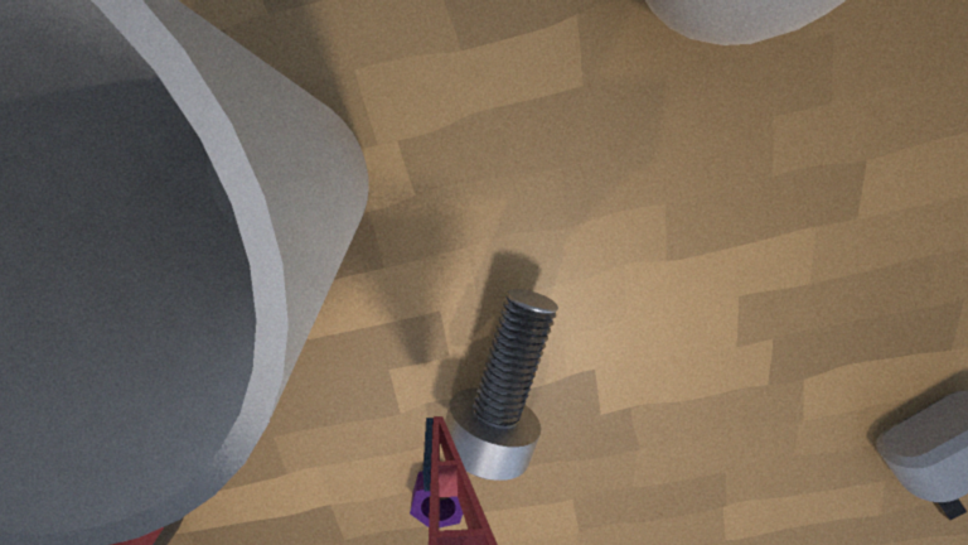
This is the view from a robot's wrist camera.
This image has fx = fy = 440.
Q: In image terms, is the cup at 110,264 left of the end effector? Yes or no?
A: yes
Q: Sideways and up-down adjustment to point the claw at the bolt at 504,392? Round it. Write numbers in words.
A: right: five centimetres, then up: one centimetre
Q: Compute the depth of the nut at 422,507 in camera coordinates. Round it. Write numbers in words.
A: seventeen centimetres
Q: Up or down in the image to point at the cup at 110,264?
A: up
